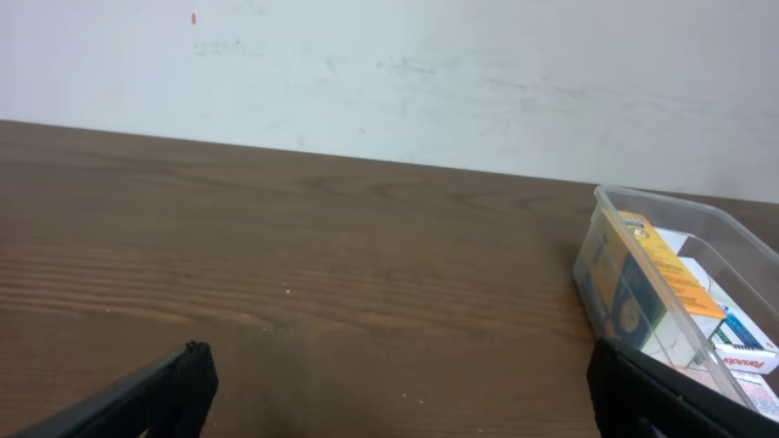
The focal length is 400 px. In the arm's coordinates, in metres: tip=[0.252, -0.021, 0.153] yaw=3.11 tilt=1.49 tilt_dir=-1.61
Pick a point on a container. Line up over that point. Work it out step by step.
Container: pixel (737, 259)
Going straight down, the gripper lands: below the picture
Gap right in the picture: about 0.331 m
Gap up in the picture: about 0.226 m
Picture right, in the arm's axes = (cos(yaw), sin(yaw)) = (cos(3.11), sin(3.11)) = (-1.000, 0.032)
Picture up, in the arm's axes = (-sin(yaw), cos(yaw)) = (-0.032, -1.000)
Move = gap right * picture right + gap up * picture up = 0.331 * (-1.000, 0.032) + 0.226 * (-0.032, -1.000) = (-0.338, -0.215) m
Target = tip + move = (0.252, -0.021) + (-0.338, -0.215) = (-0.086, -0.236) m
Distance to move = sqrt((-0.338)^2 + (-0.215)^2) = 0.401 m
Already lined up (within 0.02 m)? 0.401 >= 0.02, so no
